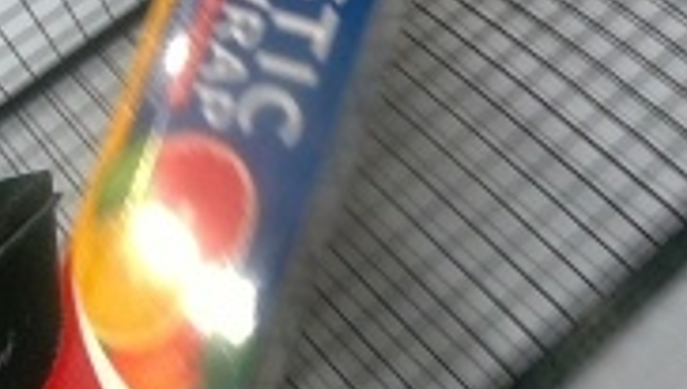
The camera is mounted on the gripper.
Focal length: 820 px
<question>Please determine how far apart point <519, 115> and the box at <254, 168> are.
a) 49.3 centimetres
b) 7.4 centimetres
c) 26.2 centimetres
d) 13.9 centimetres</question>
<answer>d</answer>
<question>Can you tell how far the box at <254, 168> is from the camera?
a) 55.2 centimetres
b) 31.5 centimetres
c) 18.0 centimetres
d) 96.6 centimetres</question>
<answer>c</answer>
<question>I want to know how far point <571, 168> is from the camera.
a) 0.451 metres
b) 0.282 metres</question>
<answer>b</answer>
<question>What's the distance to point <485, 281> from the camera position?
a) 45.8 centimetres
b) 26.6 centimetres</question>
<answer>b</answer>
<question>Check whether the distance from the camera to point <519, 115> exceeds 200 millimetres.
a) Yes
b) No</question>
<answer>a</answer>
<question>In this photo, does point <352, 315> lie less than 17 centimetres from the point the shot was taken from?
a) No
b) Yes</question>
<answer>a</answer>
